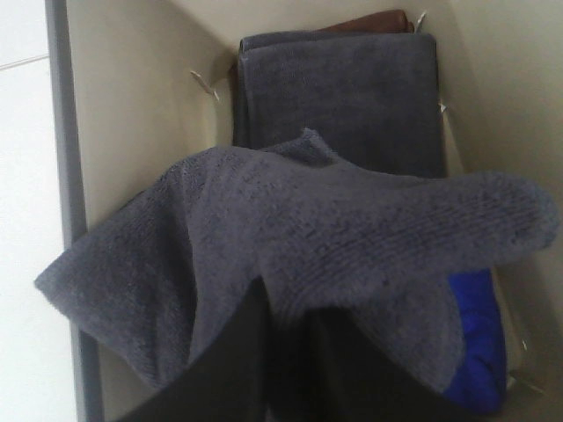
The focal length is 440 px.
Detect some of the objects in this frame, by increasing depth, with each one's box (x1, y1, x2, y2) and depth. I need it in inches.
- blue cloth: [444, 270, 507, 413], 12.8 in
- brown cloth: [321, 10, 414, 33], 14.2 in

